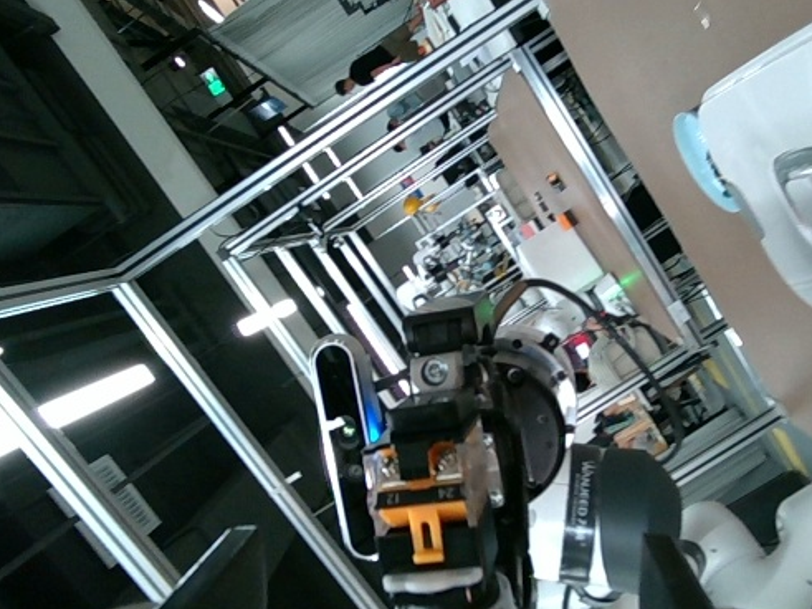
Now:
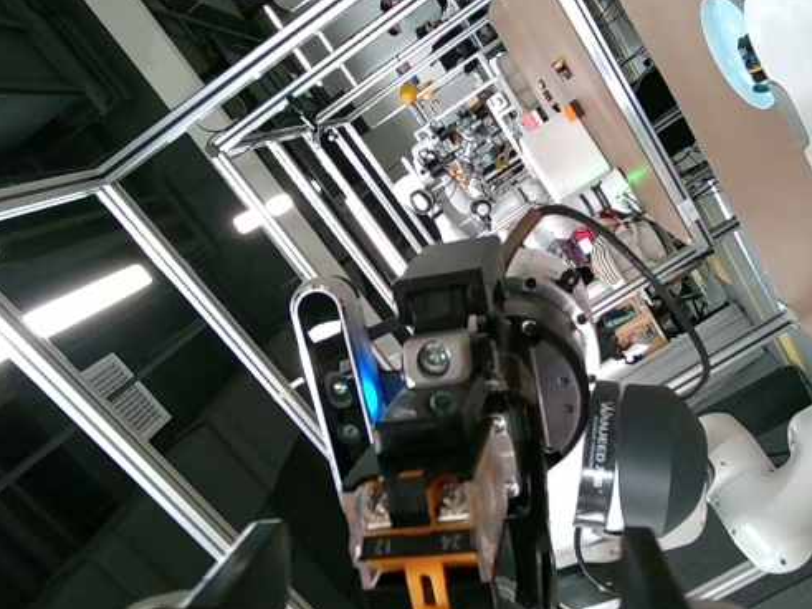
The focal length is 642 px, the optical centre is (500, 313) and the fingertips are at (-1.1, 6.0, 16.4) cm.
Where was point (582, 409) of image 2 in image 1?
[560, 446]
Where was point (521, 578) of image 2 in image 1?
[502, 561]
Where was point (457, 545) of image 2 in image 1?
[450, 495]
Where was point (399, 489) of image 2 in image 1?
[407, 450]
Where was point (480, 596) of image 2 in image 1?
[467, 540]
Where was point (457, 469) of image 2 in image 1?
[451, 438]
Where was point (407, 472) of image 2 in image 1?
[413, 443]
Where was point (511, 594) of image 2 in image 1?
[492, 558]
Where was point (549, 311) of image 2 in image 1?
[533, 367]
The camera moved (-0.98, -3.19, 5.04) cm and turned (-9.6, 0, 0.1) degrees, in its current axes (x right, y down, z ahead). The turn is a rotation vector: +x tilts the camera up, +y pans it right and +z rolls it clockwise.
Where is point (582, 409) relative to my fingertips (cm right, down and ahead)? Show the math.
Match in image 1: (560, 446)
Lens distortion: small
Corrected for the turn = (560, 446) rotated by (9.6, 0, -0.1) degrees = (559, 336)
Disparity in y = 336 - 409 = -73 px
Pixels from centre = 336 - 313 = 23 px
Depth = (focal length × move down - pixels from centre × move ahead) / disparity = (642 × (-3.19) - 23 × 5.04) / (-73) = (-2047.98 - 115.92) / (-73) = -2163.9 / (-73) = 29.6 cm
Right of the camera = (x - centre x) × depth / focal length = (582 - 500) × 29.6 / 642 = 3.8 cm
Down from the camera = (y - centre y) × depth / focal length = (409 - 313) × 29.6 / 642 = 4.4 cm
From the fingertips = (right, down, depth) - fingertips = (3.8, 4.4, 29.6) - (-1.1, 6.0, 16.4) = (4.9, -1.6, 13.2) cm
Is that point where the fingertips would close? no
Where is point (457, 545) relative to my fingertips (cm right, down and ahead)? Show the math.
Match in image 1: (450, 495)
Lens distortion: small
Corrected for the turn = (450, 495) rotated by (9.6, 0, -0.1) degrees = (452, 383)
Disparity in y = 383 - 545 = -162 px
Pixels from centre = 383 - 313 = 70 px
Depth = (focal length × move down - pixels from centre × move ahead) / disparity = (642 × (-3.19) - 70 × 5.04) / (-162) = (-2047.98 - 352.8) / (-162) = -2400.78 / (-162) = 14.8 cm
Right of the camera = (x - centre x) × depth / focal length = (457 - 500) × 14.8 / 642 = -1.0 cm
Down from the camera = (y - centre y) × depth / focal length = (545 - 313) × 14.8 / 642 = 5.3 cm
From the fingertips = (right, down, depth) - fingertips = (-1.0, 5.3, 14.8) - (-1.1, 6.0, 16.4) = (0.1, -0.7, -1.6) cm
Is that point where the fingertips would close? yes
